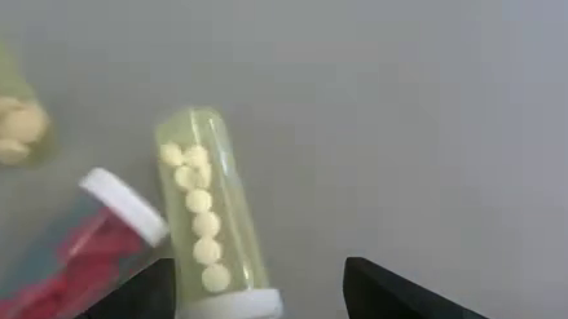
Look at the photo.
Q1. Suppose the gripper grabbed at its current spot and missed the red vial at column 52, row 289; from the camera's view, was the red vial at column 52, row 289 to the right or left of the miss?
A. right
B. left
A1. B.

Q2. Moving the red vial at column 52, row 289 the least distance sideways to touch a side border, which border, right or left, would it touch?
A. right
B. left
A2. B.

